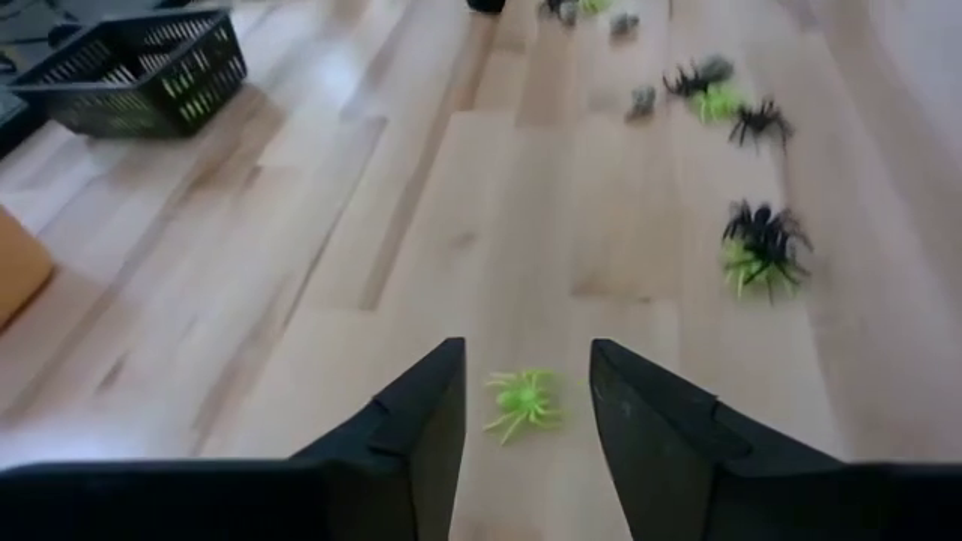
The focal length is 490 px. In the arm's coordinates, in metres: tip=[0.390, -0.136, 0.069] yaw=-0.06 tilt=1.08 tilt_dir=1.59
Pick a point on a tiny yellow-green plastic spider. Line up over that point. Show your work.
Tiny yellow-green plastic spider: at (520, 401)
Spot straight below the gripper: (549, 473)
Error right in the picture ≈ -0.008 m
Error up in the picture ≈ 0.027 m
Picture right, in the arm's axes = (cos(yaw), sin(yaw)) = (cos(-0.06), sin(-0.06)) = (0.998, -0.060)
Picture up, in the arm's axes = (-sin(yaw), cos(yaw)) = (0.060, 0.998)
Move = error right * picture right + error up * picture up = -0.008 * (0.998, -0.060) + 0.027 * (0.060, 0.998) = (-0.006, 0.027) m
Target = tip + move = (0.390, -0.136) + (-0.006, 0.027) = (0.384, -0.109) m
Distance to move = sqrt((-0.006)^2 + 0.027^2) = 0.028 m
Lined up before moving (within 0.02 m)? 0.028 >= 0.02, so no
